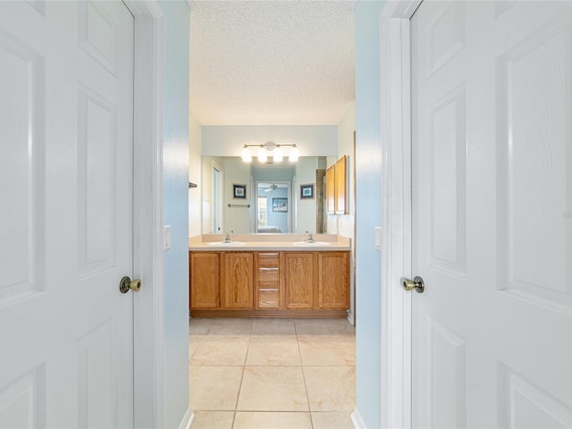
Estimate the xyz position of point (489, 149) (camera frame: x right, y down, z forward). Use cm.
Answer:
(52, -17, 73)

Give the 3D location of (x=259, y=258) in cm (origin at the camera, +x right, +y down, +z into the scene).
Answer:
(-30, 49, 307)

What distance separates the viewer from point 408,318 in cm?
111

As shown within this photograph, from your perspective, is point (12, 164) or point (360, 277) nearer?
point (12, 164)

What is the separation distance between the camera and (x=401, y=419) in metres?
1.11

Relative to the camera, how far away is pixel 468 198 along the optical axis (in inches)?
31.9

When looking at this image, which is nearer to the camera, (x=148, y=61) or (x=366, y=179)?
(x=148, y=61)

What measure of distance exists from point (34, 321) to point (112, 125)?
650 mm

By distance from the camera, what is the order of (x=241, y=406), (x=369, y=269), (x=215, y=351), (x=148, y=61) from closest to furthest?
1. (x=148, y=61)
2. (x=369, y=269)
3. (x=241, y=406)
4. (x=215, y=351)

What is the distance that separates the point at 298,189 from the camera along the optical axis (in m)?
3.65

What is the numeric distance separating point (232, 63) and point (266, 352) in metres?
2.38

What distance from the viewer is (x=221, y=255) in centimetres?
304

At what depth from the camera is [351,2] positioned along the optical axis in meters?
1.63

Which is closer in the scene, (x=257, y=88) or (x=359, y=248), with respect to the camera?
(x=359, y=248)

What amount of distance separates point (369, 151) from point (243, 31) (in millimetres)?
1234

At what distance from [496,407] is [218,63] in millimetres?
2457

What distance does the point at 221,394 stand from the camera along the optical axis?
5.81 ft

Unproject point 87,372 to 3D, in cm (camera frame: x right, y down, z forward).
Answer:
(-60, 48, 81)

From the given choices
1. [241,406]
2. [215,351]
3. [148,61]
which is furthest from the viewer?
[215,351]

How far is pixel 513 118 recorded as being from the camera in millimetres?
670

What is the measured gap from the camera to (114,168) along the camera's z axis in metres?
0.96

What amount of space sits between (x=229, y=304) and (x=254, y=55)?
2.42 m

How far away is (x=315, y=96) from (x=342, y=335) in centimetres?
237
